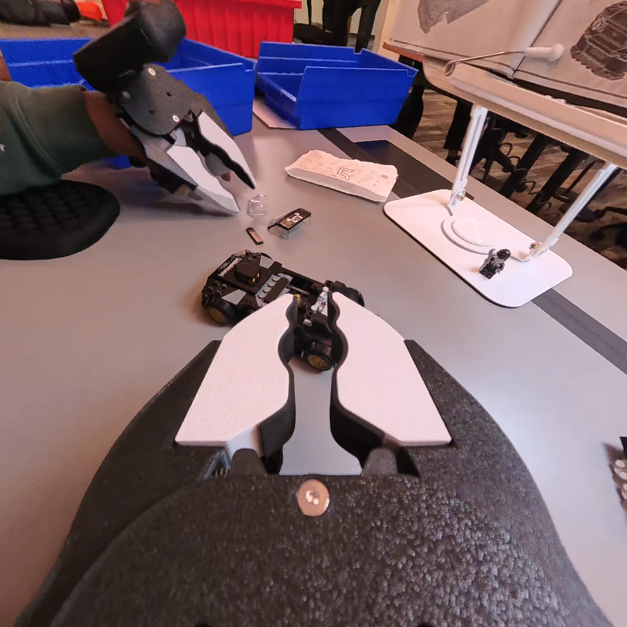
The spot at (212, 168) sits 351 millimetres from the camera.
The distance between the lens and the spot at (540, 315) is 292 millimetres.
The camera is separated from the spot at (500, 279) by 317 millimetres.
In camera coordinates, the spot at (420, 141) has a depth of 2663 millimetres.
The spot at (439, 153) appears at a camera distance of 2509 millimetres.
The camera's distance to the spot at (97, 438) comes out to 173 millimetres.
